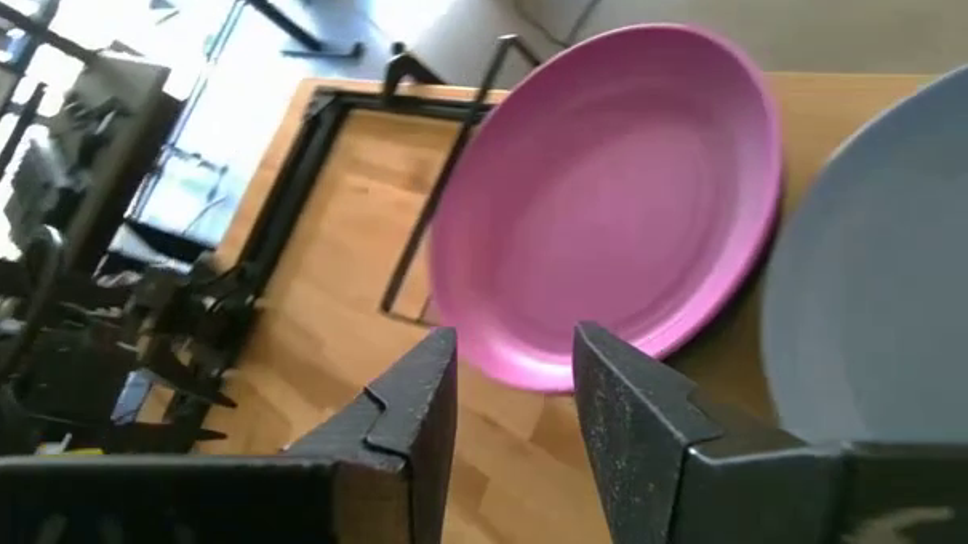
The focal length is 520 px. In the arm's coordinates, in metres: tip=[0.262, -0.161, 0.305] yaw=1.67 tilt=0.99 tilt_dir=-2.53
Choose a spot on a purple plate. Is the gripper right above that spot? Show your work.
Purple plate: at (608, 208)
Going straight down, the gripper lands at: (775, 455)
Gap right in the picture ≈ -0.023 m
Gap up in the picture ≈ 0.108 m
Picture right, in the arm's axes = (cos(yaw), sin(yaw)) = (cos(1.67), sin(1.67)) = (-0.099, 0.995)
Picture up, in the arm's axes = (-sin(yaw), cos(yaw)) = (-0.995, -0.099)
Move = gap right × picture right + gap up × picture up = -0.023 × (-0.099, 0.995) + 0.108 × (-0.995, -0.099) = (-0.105, -0.034) m
Target = tip + move = (0.262, -0.161) + (-0.105, -0.034) = (0.157, -0.195) m
Distance to move = √((-0.105)² + (-0.034)²) = 0.110 m
Lined up (within 0.02 m)? 0.110 ≥ 0.02, so no
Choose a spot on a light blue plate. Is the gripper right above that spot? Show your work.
Light blue plate: at (888, 288)
Going straight down, the gripper lands at: (775, 455)
Gap right in the picture ≈ 0.075 m
Gap up in the picture ≈ 0.042 m
Picture right, in the arm's axes = (cos(yaw), sin(yaw)) = (cos(1.67), sin(1.67)) = (-0.099, 0.995)
Picture up, in the arm's axes = (-sin(yaw), cos(yaw)) = (-0.995, -0.099)
Move = gap right × picture right + gap up × picture up = 0.075 × (-0.099, 0.995) + 0.042 × (-0.995, -0.099) = (-0.049, 0.070) m
Target = tip + move = (0.262, -0.161) + (-0.049, 0.070) = (0.213, -0.091) m
Distance to move = √((-0.049)² + 0.070²) = 0.085 m
Lined up (within 0.02 m)? 0.085 ≥ 0.02, so no
